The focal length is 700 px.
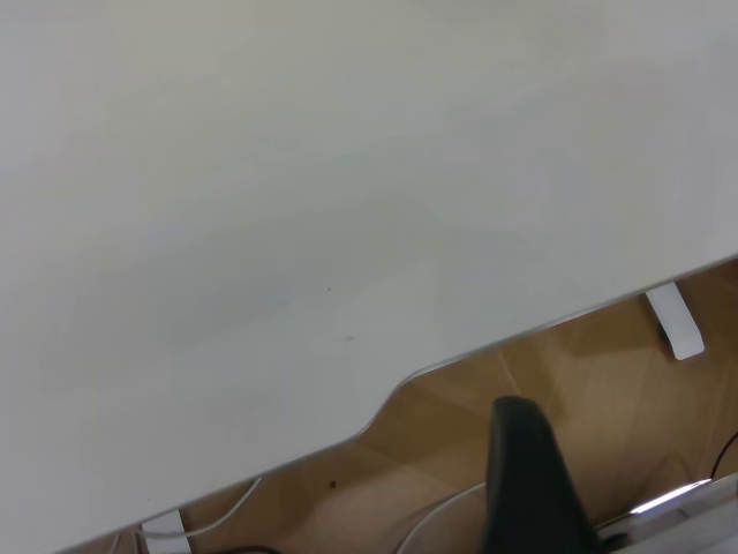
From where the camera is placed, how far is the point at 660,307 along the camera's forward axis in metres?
1.51

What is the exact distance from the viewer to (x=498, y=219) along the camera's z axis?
498 mm

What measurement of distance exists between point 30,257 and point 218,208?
125 millimetres

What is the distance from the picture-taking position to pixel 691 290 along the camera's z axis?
5.089ft

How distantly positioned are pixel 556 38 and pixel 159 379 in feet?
1.27

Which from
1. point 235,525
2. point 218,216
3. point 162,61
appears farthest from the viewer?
point 235,525

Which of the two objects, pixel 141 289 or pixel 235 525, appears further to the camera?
pixel 235 525

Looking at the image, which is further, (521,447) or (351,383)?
(351,383)

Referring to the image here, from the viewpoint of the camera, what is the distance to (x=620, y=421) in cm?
144.4

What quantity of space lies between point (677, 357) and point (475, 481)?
510 mm

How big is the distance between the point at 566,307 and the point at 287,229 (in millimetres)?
198

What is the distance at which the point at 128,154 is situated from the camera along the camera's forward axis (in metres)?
0.50

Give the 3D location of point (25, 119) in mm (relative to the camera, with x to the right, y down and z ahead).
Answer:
(-245, -116, 499)

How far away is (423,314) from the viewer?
47.3 centimetres

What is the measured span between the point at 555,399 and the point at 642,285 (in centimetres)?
100.8

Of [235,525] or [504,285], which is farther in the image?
[235,525]

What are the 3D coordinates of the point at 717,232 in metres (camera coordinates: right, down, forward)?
(0.241, -0.037, 0.504)

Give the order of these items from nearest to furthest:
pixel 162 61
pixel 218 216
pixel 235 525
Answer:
pixel 218 216
pixel 162 61
pixel 235 525

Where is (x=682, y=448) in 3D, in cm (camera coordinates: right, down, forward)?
(61.3, 32.8, 143.3)

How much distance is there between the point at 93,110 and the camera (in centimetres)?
50.5

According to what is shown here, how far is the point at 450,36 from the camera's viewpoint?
546 mm

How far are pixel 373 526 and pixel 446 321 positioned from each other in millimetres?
954

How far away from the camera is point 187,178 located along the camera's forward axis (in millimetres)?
494
